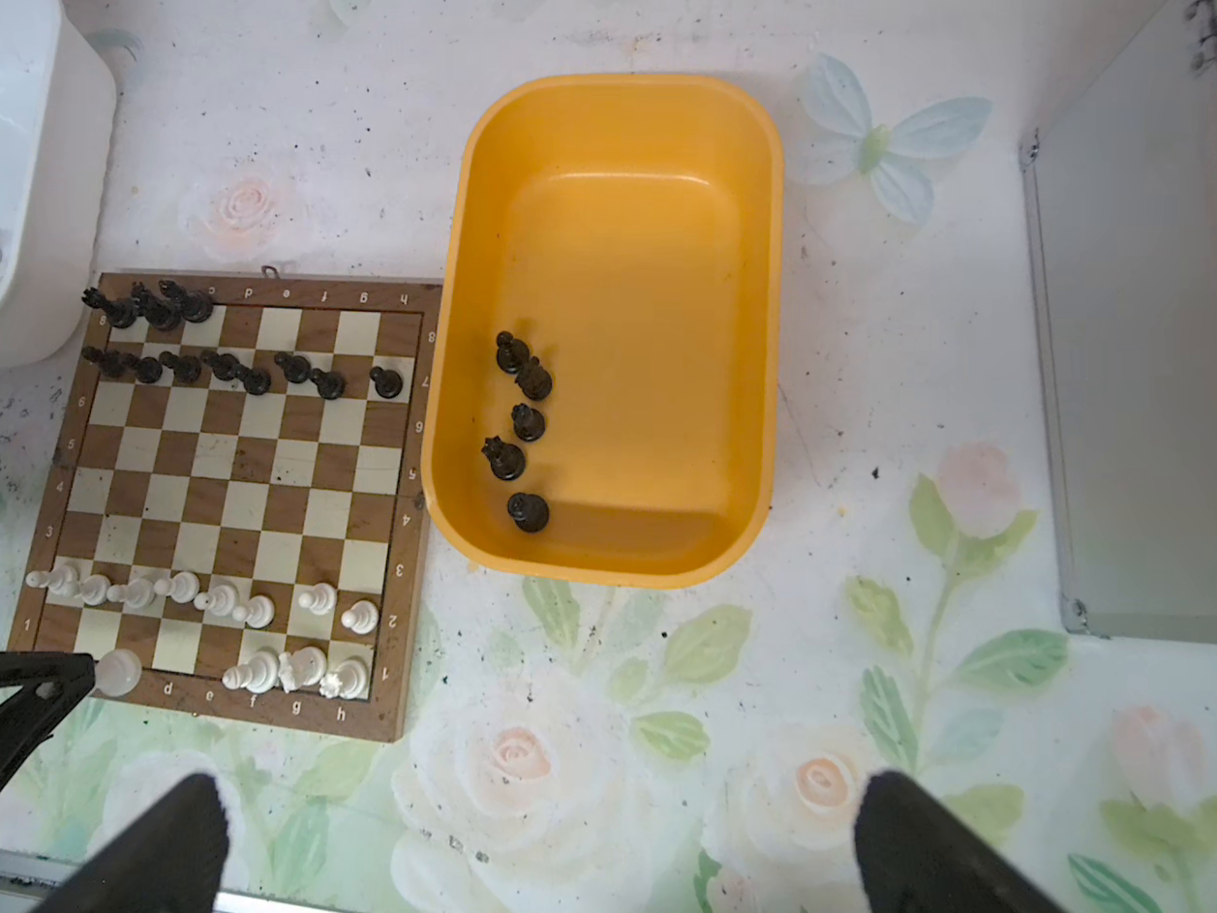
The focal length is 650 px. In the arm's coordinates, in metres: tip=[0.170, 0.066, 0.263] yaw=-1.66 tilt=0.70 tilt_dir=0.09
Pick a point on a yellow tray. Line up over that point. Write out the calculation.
Yellow tray: at (614, 236)
Where the gripper would land: (610, 647)
Gap right in the image ~ 0.009 m
Gap up in the image ~ 0.221 m
Image right, in the arm's axes = (cos(yaw), sin(yaw)) = (cos(-1.66), sin(-1.66)) = (-0.089, -0.996)
Image up, in the arm's axes = (-sin(yaw), cos(yaw)) = (0.996, -0.089)
Move = gap right * image right + gap up * image up = 0.009 * (-0.089, -0.996) + 0.221 * (0.996, -0.089) = (0.219, -0.029) m
New position = tip + move = (0.170, 0.066) + (0.219, -0.029) = (0.389, 0.037) m
Distance to move = sqrt(0.219**2 + (-0.029)**2) = 0.221 m
Already lined up (within 0.02 m)? 0.221 >= 0.02, so no
